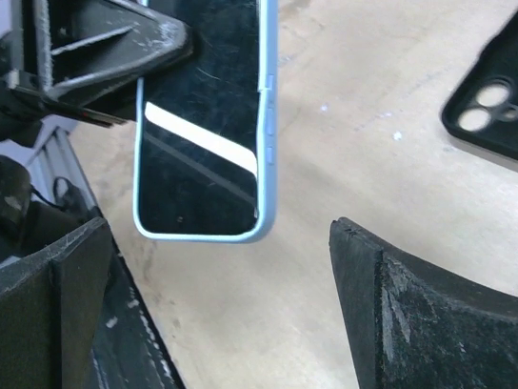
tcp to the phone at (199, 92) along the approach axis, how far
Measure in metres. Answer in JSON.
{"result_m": 0.067}
